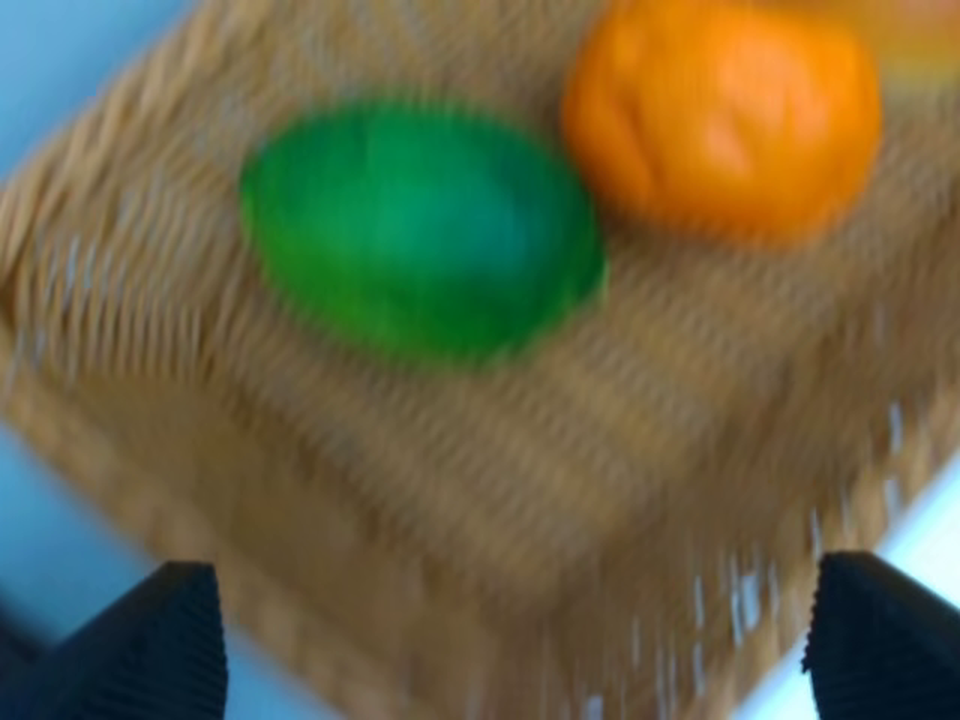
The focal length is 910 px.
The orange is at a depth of 6.7 inches.
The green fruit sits 7.9 inches from the camera.
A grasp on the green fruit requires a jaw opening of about 2.3 inches.
